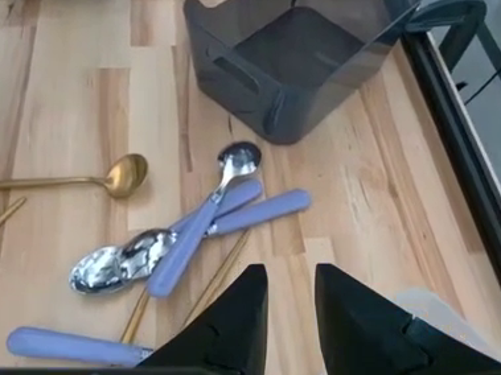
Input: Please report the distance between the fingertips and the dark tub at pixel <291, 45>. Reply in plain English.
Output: 15.5 inches away.
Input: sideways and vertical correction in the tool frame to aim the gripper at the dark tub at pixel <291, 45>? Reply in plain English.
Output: You'd move 0.9 inches right and 2.2 inches up.
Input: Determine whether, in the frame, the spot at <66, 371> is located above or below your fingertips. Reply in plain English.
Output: In the frame, the spot at <66, 371> is below the fingertips.
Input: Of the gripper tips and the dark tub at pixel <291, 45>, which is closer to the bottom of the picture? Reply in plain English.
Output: The gripper tips are closer to the bottom edge than the dark tub at pixel <291, 45>.
